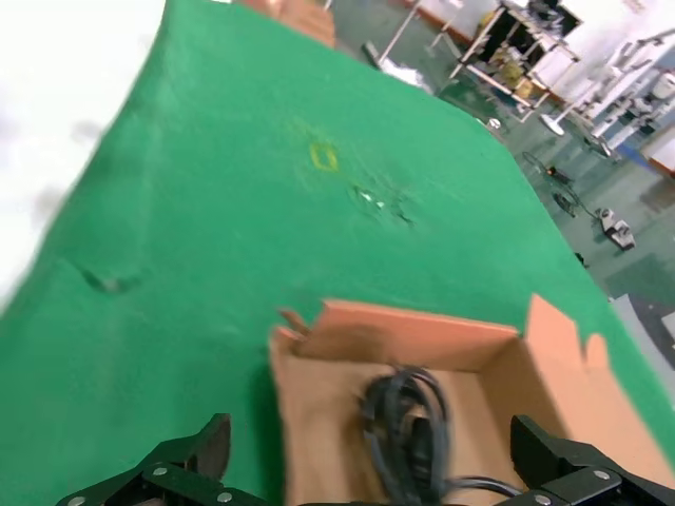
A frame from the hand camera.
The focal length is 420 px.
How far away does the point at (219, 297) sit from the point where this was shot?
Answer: 27.3 centimeters.
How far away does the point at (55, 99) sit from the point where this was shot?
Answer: 30.9 centimeters.
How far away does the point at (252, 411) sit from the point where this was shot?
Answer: 23.8 centimeters.
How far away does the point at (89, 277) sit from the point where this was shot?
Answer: 21.8 centimeters.
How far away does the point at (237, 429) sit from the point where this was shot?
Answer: 22.7 centimeters.
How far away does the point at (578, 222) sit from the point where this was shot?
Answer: 328.7 centimeters.
